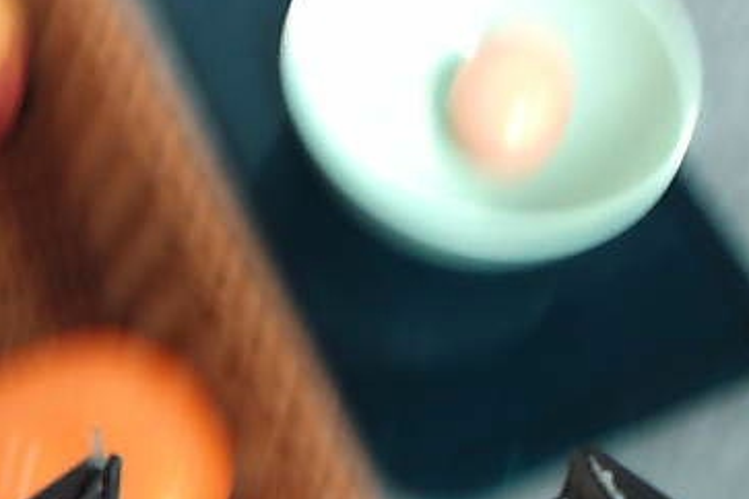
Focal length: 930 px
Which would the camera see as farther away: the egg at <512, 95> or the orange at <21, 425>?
the egg
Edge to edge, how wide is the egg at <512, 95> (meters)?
0.046 m
